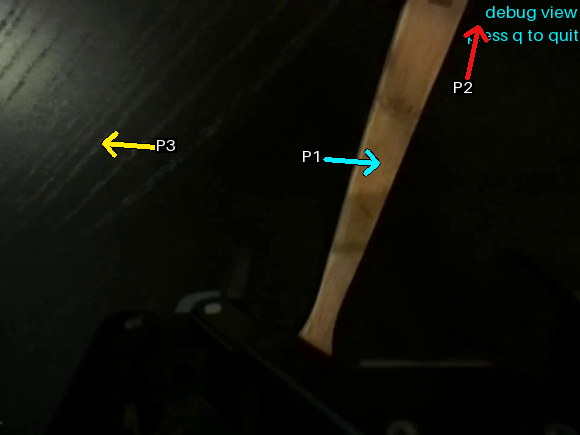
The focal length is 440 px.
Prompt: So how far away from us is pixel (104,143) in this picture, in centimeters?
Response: Roughly 18.6 centimeters.

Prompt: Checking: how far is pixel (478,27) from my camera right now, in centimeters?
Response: Roughly 17.7 centimeters.

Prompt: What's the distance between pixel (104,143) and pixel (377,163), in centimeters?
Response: Roughly 11.6 centimeters.

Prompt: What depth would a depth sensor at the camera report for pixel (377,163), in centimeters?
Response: Roughly 19.4 centimeters.

